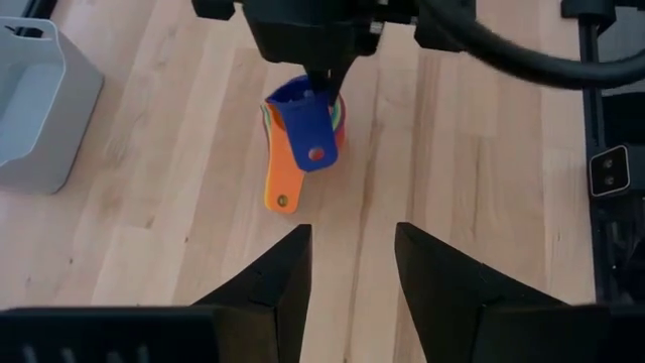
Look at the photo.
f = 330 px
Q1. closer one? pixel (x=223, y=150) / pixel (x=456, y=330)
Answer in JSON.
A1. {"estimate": "pixel (x=456, y=330)"}

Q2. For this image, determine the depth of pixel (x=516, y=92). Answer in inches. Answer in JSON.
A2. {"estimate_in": 14.8}

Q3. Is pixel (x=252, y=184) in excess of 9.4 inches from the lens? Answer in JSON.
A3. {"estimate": true}

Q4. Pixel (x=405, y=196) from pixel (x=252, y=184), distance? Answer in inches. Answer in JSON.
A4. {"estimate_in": 6.8}

